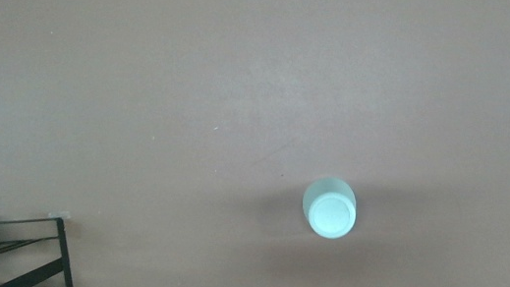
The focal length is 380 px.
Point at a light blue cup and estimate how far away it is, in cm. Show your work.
Pixel: (329, 207)
Edge pixels: (305, 213), (355, 203)
Size in the image = √((355 − 305)² + (213 − 203)²) = 51 px
True size ≈ 6.1 cm
Depth = focal length × true size ÷ size in the image = 380 × 6.1 ÷ 51 = 45.5 cm
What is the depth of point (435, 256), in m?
0.537
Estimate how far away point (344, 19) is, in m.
0.498
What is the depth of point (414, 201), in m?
0.528
